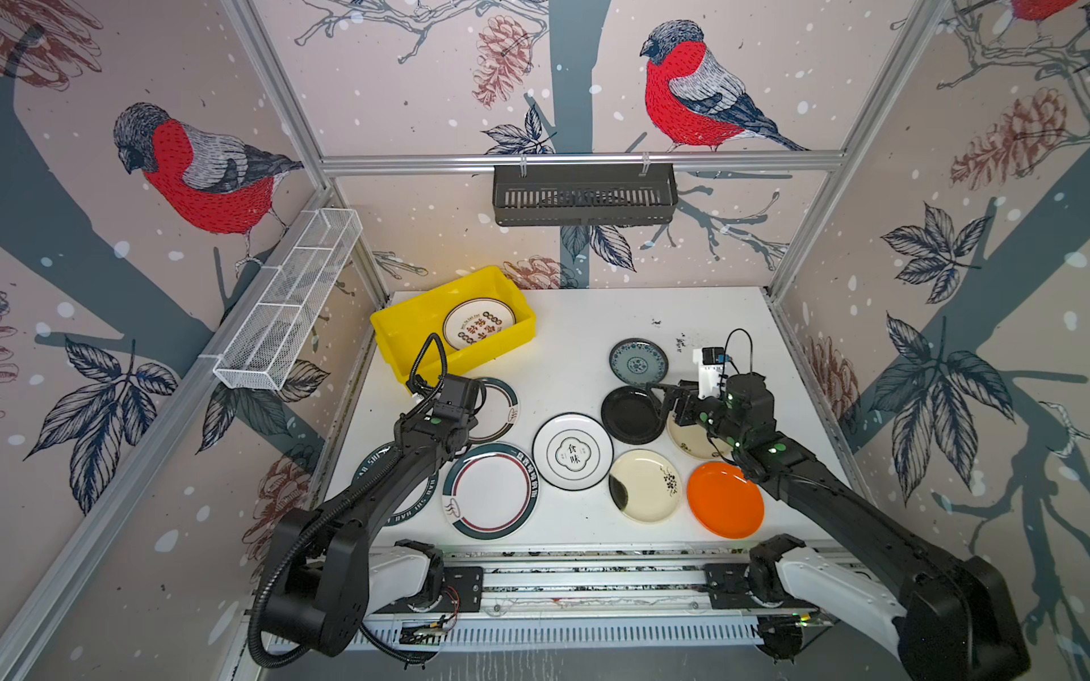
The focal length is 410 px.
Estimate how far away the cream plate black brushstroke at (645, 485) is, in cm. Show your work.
Actual size ≈ 15.7 cm
Edges: (613, 501), (677, 469)
Size in the image = √((677 - 613)² + (501 - 469)²) = 72 px
Distance = focal length · actual size / size in the image = 410 · 15.7 / 72 = 89.4 cm
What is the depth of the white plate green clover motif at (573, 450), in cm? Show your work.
Actual size ≈ 17.6 cm
Edges: (573, 411), (573, 490)
Size in the image = 490 - 411 = 79 px
Distance = focal length · actual size / size in the image = 410 · 17.6 / 79 = 91.3 cm
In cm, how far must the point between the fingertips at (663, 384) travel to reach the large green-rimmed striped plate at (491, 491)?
41.7
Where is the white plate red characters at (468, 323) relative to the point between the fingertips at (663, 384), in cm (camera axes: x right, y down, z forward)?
-46.3, -12.7, 33.7
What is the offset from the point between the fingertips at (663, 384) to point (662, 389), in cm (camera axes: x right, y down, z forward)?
-2.3, -0.3, -8.0
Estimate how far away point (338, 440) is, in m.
0.998
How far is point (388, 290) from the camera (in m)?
1.290
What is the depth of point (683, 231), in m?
1.149
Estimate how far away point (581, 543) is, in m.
0.810
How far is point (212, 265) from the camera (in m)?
0.699
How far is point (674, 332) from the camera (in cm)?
115.5
